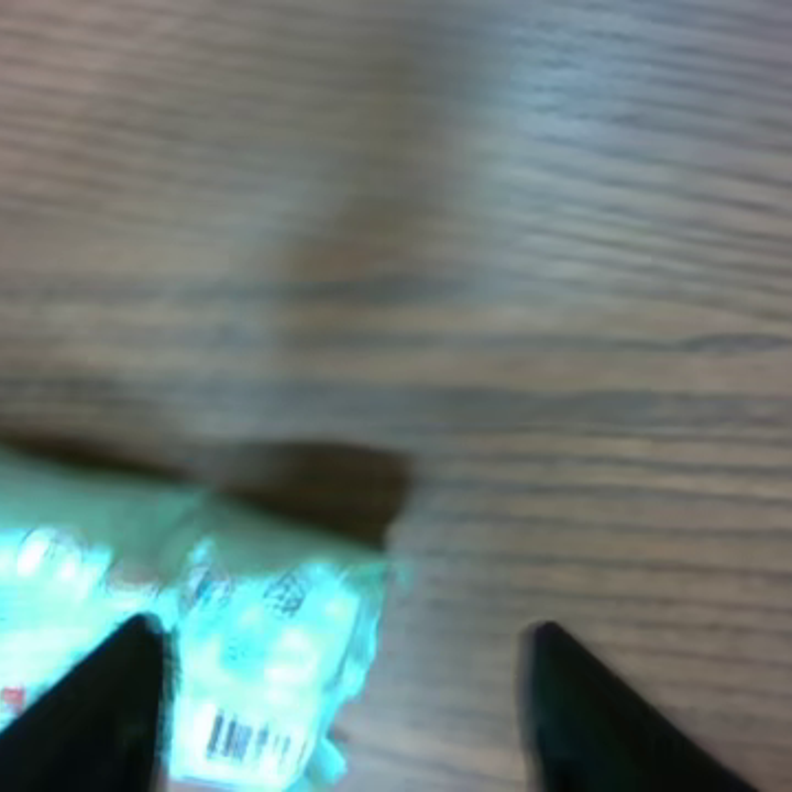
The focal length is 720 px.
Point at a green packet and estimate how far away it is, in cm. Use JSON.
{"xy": [5, 548], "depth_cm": 14.3}
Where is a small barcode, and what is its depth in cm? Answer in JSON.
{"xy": [245, 744], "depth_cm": 15.2}
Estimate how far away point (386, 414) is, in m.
0.163
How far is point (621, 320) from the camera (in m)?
0.153
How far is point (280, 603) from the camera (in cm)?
14.0
